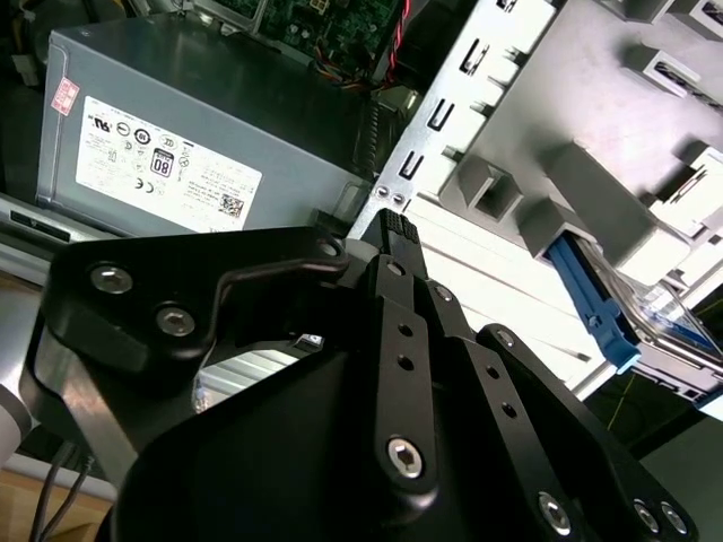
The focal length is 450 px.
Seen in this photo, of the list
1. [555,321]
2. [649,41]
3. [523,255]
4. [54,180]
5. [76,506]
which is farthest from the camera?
[76,506]

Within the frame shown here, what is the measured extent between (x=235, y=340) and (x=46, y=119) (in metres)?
0.161

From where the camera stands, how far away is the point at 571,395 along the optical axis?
0.105 m

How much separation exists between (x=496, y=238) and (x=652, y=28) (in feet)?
0.591

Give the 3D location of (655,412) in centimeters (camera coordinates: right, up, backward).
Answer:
(108.8, -53.0, -162.5)

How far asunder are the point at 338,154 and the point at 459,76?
0.223ft

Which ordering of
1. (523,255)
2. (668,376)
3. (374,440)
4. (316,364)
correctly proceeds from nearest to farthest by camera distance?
(374,440), (316,364), (668,376), (523,255)

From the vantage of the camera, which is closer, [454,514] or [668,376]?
[454,514]

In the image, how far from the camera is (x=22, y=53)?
0.305 meters

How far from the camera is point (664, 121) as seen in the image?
12.66 inches

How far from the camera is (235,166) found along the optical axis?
196 mm

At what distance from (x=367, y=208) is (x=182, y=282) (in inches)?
4.56

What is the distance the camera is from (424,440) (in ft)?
0.224

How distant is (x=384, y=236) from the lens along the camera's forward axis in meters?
0.147

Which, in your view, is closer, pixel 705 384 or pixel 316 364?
pixel 316 364

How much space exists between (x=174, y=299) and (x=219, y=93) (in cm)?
15.2

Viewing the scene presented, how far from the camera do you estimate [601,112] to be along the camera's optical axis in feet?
1.054

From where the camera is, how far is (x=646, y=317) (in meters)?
0.270

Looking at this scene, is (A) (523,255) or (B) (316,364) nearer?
(B) (316,364)

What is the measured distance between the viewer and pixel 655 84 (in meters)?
0.296

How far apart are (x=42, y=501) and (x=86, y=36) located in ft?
1.798

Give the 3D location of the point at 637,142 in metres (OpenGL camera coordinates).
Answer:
(0.208, 0.094, -0.331)

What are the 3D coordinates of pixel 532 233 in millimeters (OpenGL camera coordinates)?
(139, 29, -359)
